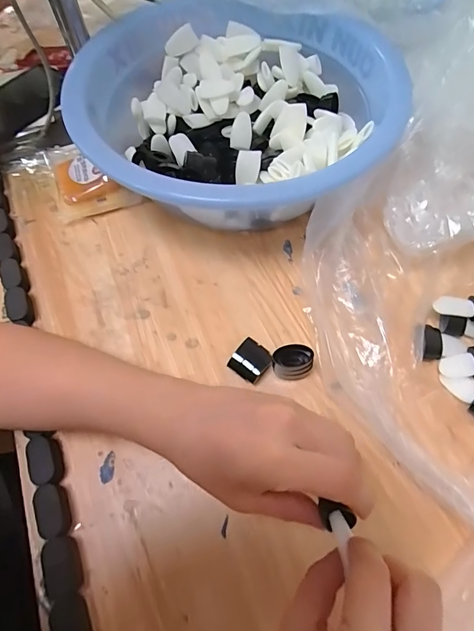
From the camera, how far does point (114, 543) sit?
1.011 ft

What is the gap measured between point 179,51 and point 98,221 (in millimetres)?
250

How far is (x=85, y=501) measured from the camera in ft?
1.056

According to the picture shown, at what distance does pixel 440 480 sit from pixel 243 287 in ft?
0.778

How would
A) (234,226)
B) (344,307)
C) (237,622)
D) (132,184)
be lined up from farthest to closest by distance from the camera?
(234,226), (344,307), (132,184), (237,622)

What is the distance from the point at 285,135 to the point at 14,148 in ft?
1.084

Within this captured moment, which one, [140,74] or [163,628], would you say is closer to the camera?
[163,628]

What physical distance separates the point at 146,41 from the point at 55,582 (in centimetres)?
54.8

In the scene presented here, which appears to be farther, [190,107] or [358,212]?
[190,107]

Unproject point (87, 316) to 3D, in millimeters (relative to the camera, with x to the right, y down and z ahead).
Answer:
(-149, 0, 398)

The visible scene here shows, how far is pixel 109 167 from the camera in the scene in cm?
33.2

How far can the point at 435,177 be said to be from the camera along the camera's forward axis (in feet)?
1.219

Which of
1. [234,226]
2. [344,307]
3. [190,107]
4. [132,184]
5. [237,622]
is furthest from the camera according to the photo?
[190,107]

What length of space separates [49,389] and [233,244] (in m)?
0.238

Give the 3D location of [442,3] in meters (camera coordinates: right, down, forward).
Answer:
(0.237, -0.360, 0.416)

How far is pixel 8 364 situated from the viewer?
11.39 inches

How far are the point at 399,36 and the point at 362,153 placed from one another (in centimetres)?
24.7

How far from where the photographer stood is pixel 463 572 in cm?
27.2

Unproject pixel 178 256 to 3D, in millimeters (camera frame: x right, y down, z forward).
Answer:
(-64, -65, 426)

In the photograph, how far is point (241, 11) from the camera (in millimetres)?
466

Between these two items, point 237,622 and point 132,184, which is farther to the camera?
point 132,184

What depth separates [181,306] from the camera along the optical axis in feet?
1.302

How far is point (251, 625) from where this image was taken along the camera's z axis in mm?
276
